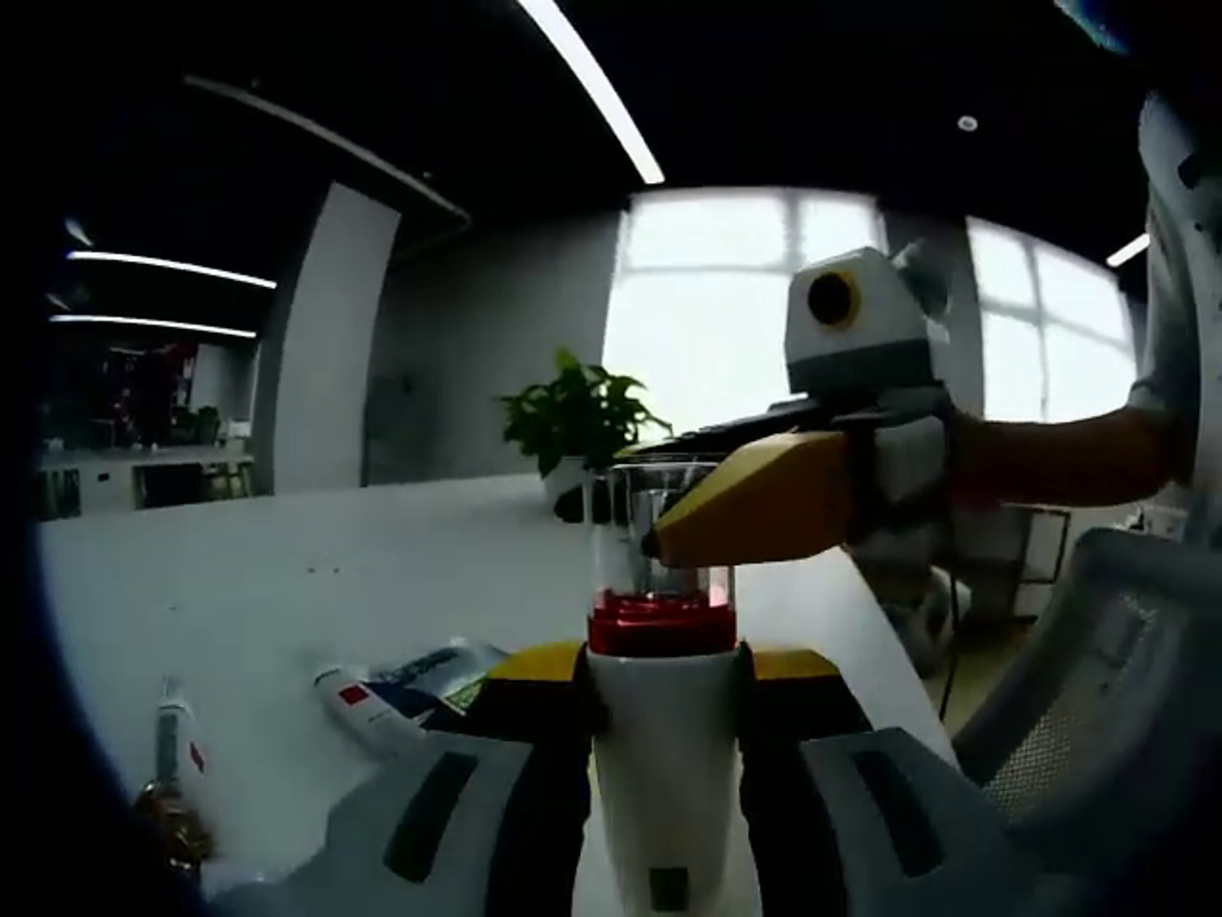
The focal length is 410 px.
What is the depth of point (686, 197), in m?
2.232
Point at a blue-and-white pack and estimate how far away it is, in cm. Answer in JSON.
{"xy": [436, 673], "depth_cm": 22.7}
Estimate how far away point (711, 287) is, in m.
2.227
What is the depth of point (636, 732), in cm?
8.6
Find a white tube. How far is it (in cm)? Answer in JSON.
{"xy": [363, 702], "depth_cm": 14.7}
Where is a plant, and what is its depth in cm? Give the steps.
Pixel: (573, 411)
Opposite edges: (519, 451), (630, 377)
Size in pixels = √((630 - 519)² + (451 - 377)²) = 133 px
True size ≈ 31.0 cm
Distance = focal length · true size / size in pixels = 410 · 31.0 / 133 = 95.6 cm
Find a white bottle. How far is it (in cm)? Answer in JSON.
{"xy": [663, 784], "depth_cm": 8.3}
